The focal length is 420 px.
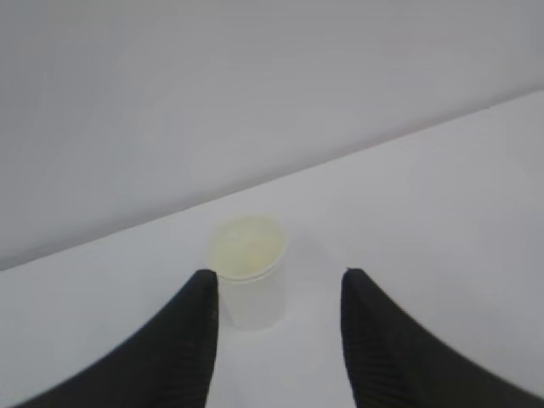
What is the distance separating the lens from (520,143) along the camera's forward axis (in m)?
0.543

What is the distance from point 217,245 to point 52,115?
21.4 centimetres

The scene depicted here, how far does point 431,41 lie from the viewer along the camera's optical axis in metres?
0.527

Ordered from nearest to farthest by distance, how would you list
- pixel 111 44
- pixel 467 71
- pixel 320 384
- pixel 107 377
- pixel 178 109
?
pixel 107 377
pixel 320 384
pixel 111 44
pixel 178 109
pixel 467 71

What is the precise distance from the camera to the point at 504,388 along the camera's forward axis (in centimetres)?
6.5

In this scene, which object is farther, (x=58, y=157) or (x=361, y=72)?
(x=361, y=72)

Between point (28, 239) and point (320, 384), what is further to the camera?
point (28, 239)

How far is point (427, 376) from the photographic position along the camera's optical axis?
0.225ft

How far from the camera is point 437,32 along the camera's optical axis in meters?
0.521

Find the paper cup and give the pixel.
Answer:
(247, 270)

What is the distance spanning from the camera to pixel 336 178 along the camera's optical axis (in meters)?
0.531

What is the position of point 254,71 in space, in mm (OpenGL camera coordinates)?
(-19, 130, -460)

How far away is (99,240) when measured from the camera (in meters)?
0.492

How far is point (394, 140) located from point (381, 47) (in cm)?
13.4

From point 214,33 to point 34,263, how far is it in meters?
0.322

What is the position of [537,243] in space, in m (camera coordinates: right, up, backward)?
(0.258, -0.052, -0.410)

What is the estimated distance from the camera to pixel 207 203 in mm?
520

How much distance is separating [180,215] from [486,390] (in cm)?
46.7
